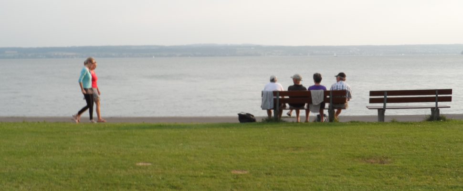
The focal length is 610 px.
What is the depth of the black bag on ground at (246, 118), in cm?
1318.8
